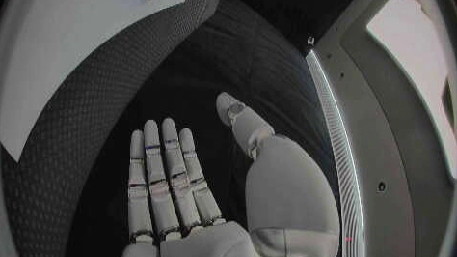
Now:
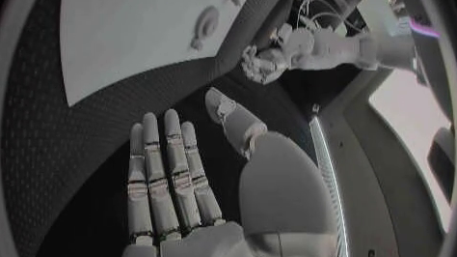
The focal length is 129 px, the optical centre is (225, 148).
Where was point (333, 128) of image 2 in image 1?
[331, 60]
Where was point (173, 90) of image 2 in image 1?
[140, 59]
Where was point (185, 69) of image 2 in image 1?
[148, 27]
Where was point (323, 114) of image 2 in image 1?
[319, 45]
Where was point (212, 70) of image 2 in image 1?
[185, 19]
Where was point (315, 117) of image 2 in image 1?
[311, 50]
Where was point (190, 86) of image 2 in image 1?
[162, 46]
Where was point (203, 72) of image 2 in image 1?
[176, 26]
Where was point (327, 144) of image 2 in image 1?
[327, 76]
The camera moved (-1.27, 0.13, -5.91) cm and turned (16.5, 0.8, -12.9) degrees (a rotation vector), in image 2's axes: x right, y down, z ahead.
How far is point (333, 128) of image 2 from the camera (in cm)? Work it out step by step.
Match in image 1: (331, 60)
Lens distortion: too large to triangulate
Depth: about 183.9 cm
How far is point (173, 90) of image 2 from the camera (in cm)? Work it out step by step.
Match in image 1: (140, 59)
Lens distortion: too large to triangulate
Depth: about 29.6 cm
